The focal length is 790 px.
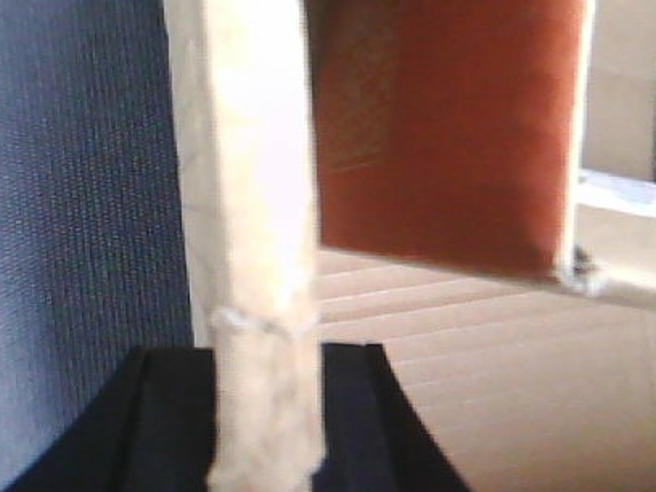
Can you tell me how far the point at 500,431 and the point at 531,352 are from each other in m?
0.03

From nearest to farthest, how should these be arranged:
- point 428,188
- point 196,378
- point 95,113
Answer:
point 196,378, point 428,188, point 95,113

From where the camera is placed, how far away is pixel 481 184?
0.15 meters

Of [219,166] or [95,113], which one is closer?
[219,166]

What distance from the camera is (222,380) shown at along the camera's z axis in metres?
0.08

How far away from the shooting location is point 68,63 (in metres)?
0.26

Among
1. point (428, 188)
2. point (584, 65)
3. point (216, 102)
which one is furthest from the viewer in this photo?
point (428, 188)

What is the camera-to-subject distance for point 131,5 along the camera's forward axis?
0.26m

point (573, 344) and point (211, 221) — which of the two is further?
point (573, 344)

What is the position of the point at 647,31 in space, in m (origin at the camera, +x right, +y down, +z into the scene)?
(0.116, -0.079, 0.301)

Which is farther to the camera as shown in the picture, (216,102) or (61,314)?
(61,314)

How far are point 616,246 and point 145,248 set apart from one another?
0.16m

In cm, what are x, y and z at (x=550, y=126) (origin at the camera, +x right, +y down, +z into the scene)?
(3.7, -2.0, 13.7)

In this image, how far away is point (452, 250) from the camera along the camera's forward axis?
159mm

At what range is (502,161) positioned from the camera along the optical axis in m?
0.15

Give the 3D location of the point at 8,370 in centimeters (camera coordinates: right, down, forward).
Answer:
(-10.6, 4.2, 26.0)

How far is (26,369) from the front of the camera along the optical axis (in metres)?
0.26

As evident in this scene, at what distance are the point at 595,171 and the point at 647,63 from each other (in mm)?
46

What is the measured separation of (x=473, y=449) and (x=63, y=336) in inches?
5.93

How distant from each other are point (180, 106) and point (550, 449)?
25.3 cm

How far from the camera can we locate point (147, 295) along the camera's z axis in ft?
0.89

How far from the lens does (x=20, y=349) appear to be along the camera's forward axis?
0.26 meters

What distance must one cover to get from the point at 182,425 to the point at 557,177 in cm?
7.5
